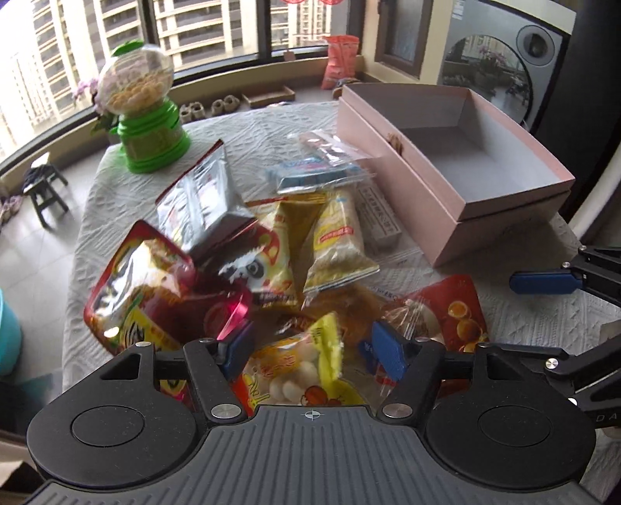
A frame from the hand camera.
Relative to the camera, the point at x=129, y=55 sits at a depth of 19 centimetres.
The segment joining the point at x=231, y=407 and the point at x=439, y=65 has a length of 171 centimetres.
The point at x=439, y=65 has a depth from the camera of 120 centimetres.
The point at x=231, y=407 sits 6 centimetres from the camera.
Of the point at x=157, y=271 and the point at x=295, y=214, the shallower in depth is the point at x=157, y=271.
distance from the point at x=193, y=310 to the point at x=295, y=214 is roughly 9 centimetres
Measured point to point, the point at x=97, y=361 and the point at x=157, y=271 are 9 centimetres apart.
